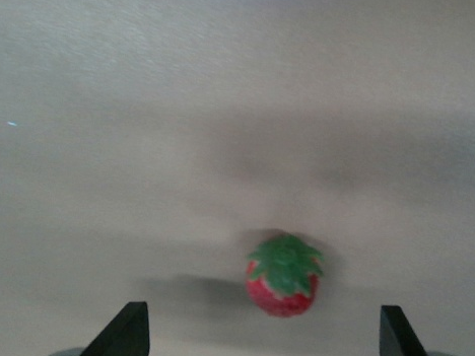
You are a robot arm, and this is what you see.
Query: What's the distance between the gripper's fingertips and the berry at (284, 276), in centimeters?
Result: 2.4 centimeters
